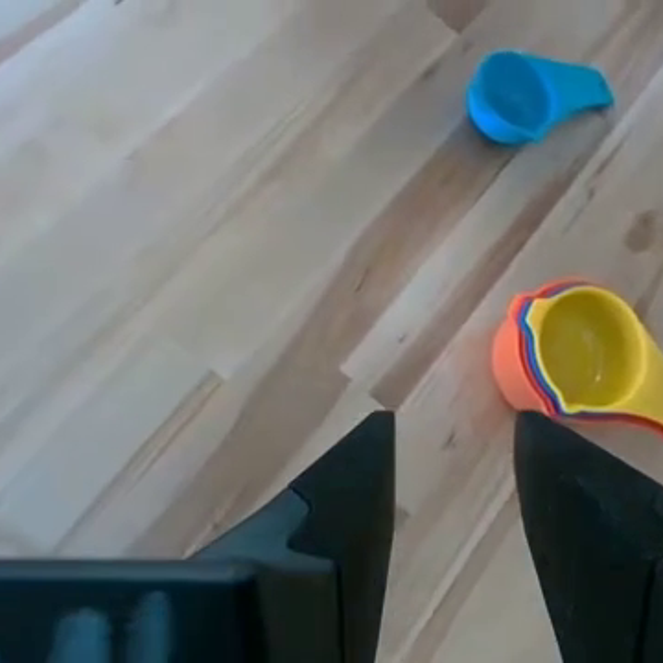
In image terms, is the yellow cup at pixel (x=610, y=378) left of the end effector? No.
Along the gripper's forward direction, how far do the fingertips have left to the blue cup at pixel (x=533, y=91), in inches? Approx. 13.9 inches.
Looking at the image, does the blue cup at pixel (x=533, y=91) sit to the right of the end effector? Yes.
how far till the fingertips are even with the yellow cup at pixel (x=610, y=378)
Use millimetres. Approx. 229 millimetres.
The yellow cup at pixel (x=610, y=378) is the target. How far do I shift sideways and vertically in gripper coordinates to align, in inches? Right 4.3 inches, down 3.5 inches.
